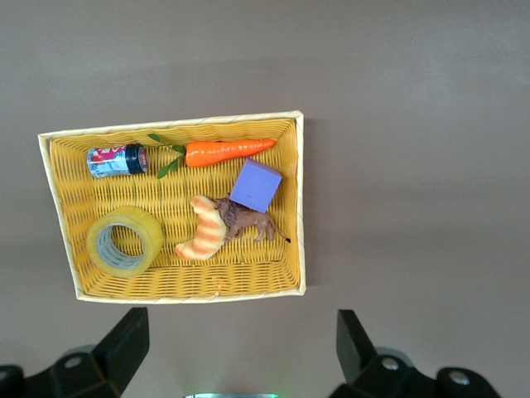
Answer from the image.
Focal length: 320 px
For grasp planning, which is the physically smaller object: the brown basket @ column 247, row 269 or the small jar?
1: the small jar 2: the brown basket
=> 1
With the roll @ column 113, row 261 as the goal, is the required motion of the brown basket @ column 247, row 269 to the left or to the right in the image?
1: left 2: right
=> 1
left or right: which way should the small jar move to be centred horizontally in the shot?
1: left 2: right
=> 2
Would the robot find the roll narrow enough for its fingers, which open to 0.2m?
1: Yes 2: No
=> 1
